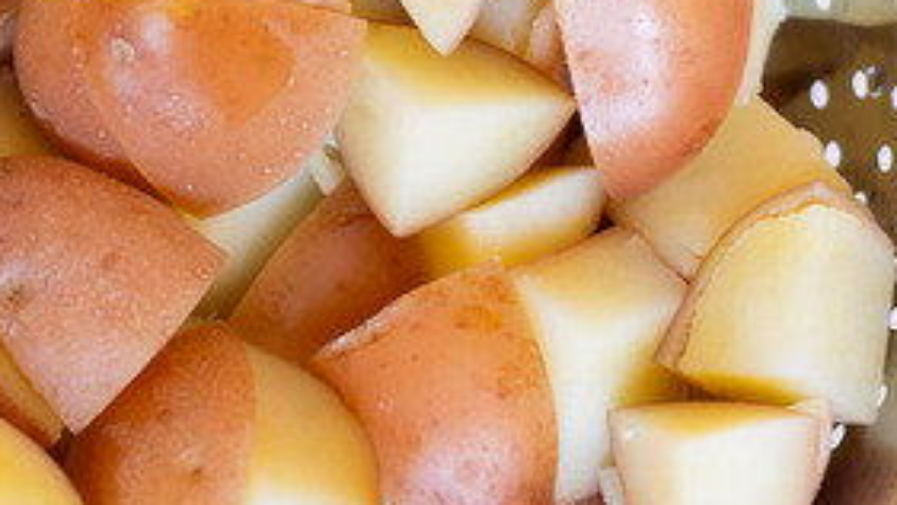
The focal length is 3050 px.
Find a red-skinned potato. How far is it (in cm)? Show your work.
Location: (186, 84)
Opposite edges: (14, 65), (343, 100)
Apparent size = sqrt((343 - 14)^2 + (100 - 65)^2) = 331 px
True size ≈ 4.8 cm
Depth = focal length * true size / apparent size = 3050 * 4.8 / 331 = 44.2 cm
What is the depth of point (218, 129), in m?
0.442
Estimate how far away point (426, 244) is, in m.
0.471
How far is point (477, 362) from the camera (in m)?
0.443
